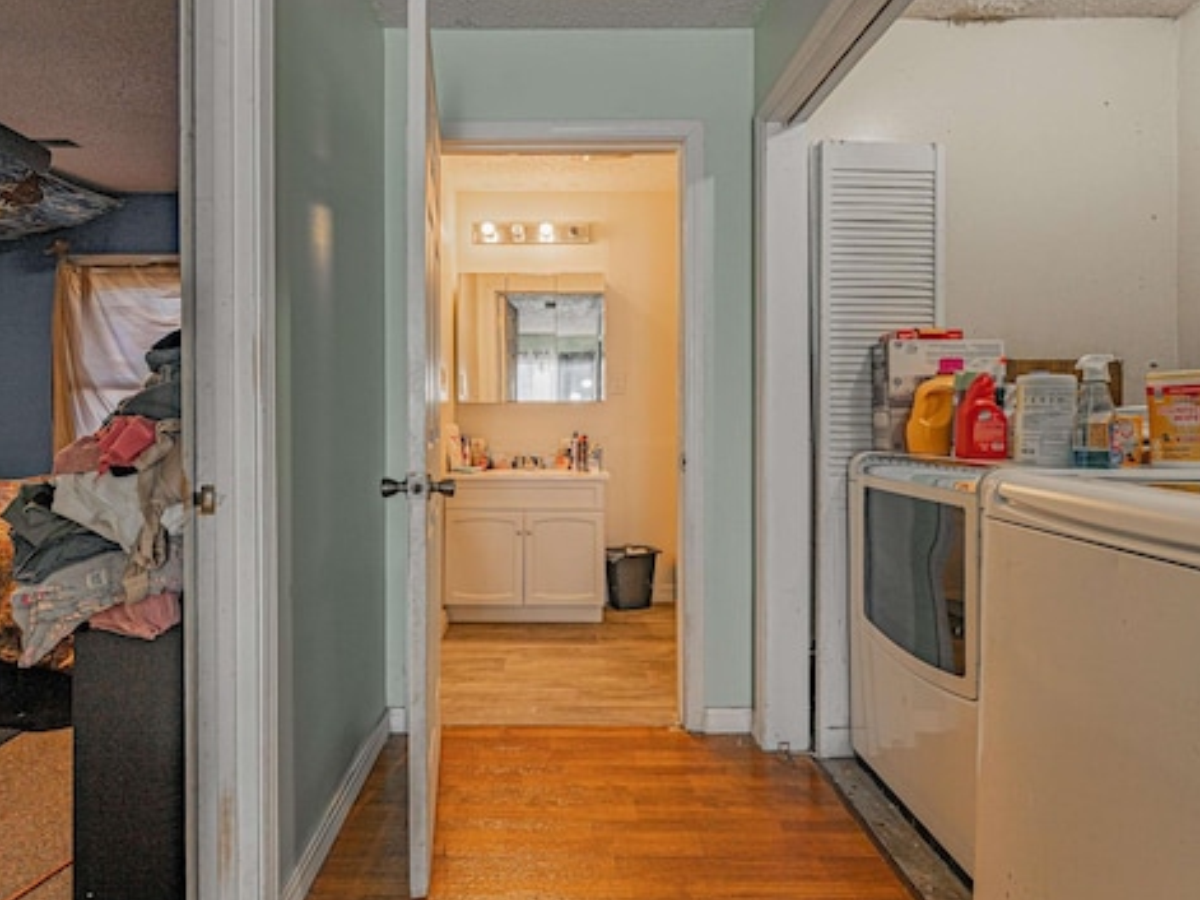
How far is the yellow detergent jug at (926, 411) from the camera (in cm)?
241.0
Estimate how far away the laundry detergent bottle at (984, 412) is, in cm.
225.2
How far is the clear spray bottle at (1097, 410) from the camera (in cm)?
198.7
